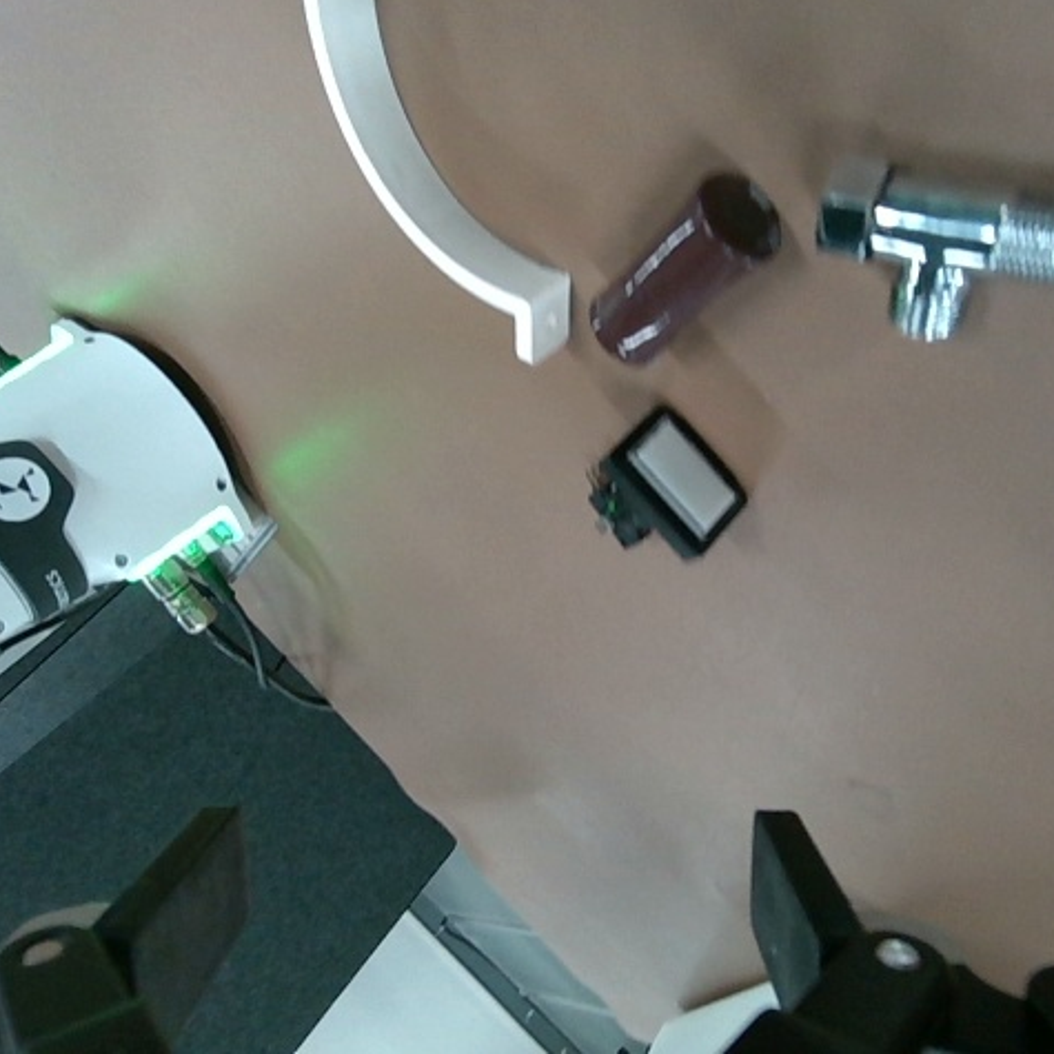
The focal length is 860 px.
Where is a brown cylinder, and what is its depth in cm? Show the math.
Position in the image: (684, 267)
Opposite edges: (606, 349), (762, 194)
Size in the image = √((762 - 606)² + (349 - 194)²) = 220 px
Actual size ≈ 6.5 cm
Depth = focal length × actual size / size in the image = 860 × 6.5 / 220 = 25.4 cm
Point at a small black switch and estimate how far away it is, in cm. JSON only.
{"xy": [669, 489], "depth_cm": 30.7}
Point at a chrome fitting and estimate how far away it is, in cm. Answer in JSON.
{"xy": [941, 234], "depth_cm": 20.6}
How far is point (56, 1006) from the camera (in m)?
0.092
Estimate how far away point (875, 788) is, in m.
0.385
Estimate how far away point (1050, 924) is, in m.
0.371
